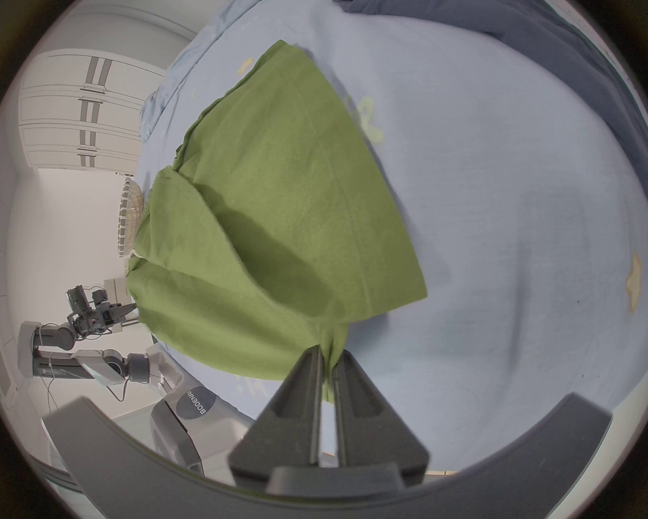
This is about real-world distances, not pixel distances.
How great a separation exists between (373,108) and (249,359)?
195 millimetres

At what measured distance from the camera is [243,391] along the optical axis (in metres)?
0.14

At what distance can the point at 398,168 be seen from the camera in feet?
0.25

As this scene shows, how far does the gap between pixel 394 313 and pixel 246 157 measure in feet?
0.47

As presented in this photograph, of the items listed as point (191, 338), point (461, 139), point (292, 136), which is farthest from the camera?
point (191, 338)

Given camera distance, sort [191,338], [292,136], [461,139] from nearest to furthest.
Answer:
[461,139], [292,136], [191,338]

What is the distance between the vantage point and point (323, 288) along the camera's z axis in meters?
0.09

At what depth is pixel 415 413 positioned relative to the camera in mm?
73

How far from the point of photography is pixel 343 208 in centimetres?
8.5

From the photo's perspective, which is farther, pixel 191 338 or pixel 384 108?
pixel 191 338

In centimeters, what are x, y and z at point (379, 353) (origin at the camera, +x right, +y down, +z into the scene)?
(2.9, 4.9, 8.4)

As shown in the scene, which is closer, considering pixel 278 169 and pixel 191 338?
pixel 278 169

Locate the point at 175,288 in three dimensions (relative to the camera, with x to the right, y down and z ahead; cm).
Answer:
(-17.1, 3.3, 16.6)

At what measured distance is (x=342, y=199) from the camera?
0.09m

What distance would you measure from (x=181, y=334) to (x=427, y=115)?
0.30 meters

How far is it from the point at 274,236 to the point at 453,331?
0.357ft

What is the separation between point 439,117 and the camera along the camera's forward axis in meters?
0.07

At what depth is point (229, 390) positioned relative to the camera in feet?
0.52

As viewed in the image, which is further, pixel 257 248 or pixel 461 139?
pixel 257 248

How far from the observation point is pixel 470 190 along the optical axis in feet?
0.20

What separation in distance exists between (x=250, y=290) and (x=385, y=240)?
0.09 meters

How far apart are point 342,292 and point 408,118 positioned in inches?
3.88

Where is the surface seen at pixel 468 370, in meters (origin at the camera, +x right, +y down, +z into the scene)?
(0.071, 0.054, 0.062)
